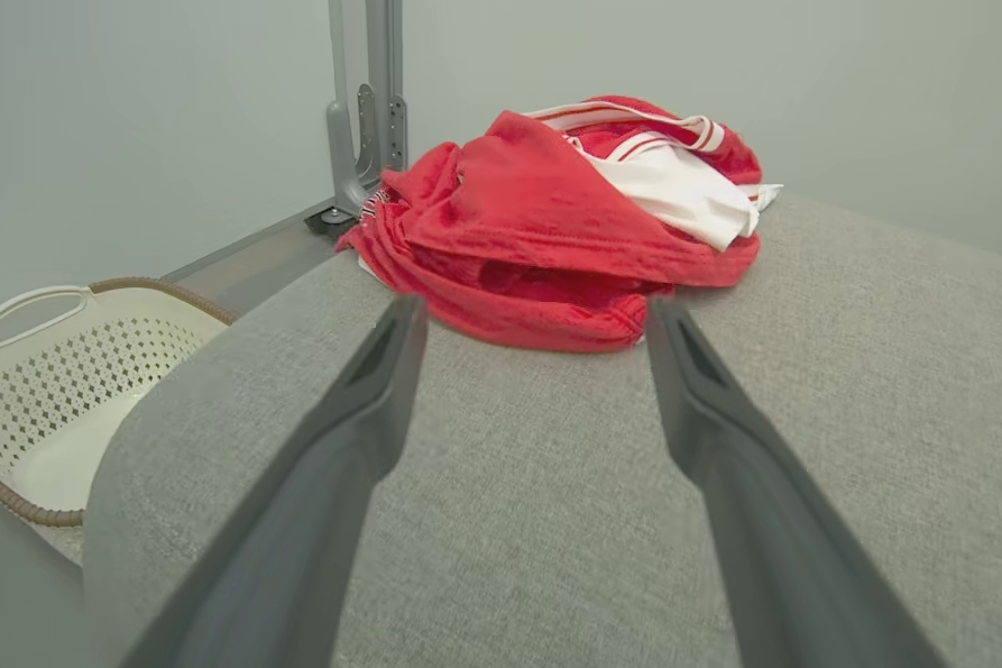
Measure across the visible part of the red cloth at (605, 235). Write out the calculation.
Physical size ≈ 23.5 cm
Endpoints: (363, 221), (758, 244)
Size in pixels = √((758 − 363)² + (244 − 221)²) = 396 px
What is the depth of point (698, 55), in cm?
68.4
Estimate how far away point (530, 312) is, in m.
0.259
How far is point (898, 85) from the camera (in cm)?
61.4
